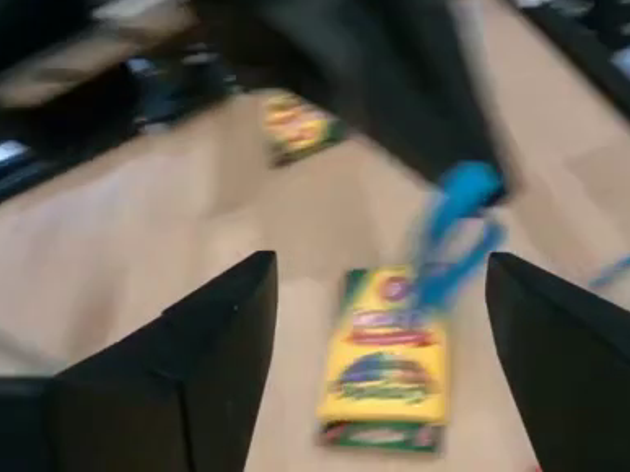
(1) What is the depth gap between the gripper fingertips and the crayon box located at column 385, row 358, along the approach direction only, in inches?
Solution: Approximately 6.2 in.
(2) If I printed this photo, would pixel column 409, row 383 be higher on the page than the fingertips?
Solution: No.
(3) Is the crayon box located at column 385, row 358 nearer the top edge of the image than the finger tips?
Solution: No.
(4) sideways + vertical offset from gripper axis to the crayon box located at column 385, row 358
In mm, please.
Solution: Move the gripper 20 mm right and 145 mm down.
